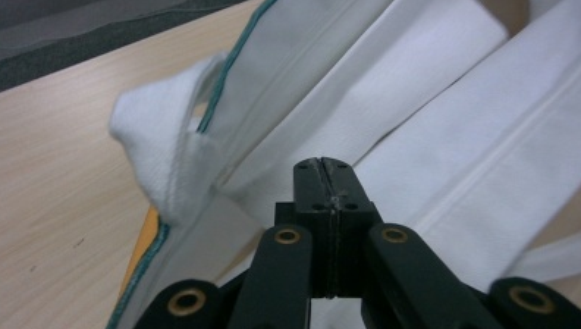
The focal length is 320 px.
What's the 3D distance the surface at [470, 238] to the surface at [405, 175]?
I get 2.5 inches.
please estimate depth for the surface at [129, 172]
Estimated at 11.7 inches.
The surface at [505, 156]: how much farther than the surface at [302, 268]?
The gap is 7.1 inches.
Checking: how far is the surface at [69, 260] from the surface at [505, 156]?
Best guess: 13.7 inches.
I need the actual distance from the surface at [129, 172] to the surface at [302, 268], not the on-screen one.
I'd say 11.0 inches.
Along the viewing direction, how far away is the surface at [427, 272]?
Maybe 2.3 inches.
